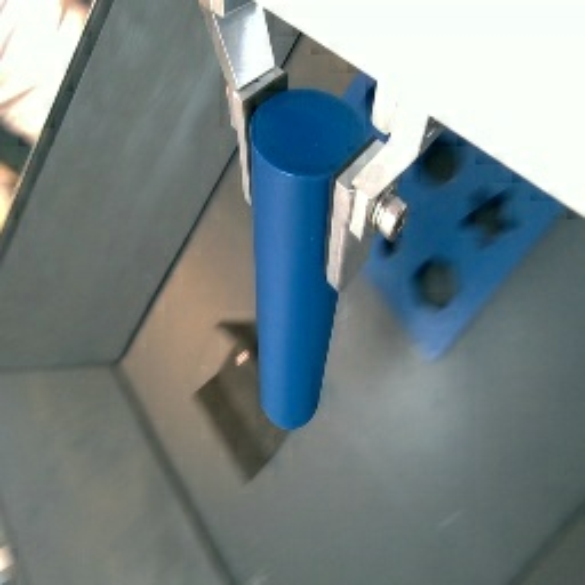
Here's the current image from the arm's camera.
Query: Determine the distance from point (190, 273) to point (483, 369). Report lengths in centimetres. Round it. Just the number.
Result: 41
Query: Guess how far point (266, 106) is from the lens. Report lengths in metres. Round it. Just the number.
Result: 0.13
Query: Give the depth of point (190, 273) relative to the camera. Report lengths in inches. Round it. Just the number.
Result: 22
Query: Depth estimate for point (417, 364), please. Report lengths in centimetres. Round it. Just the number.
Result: 42
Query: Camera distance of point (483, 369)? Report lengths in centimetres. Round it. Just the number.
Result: 39
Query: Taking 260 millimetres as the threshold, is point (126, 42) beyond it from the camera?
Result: Yes
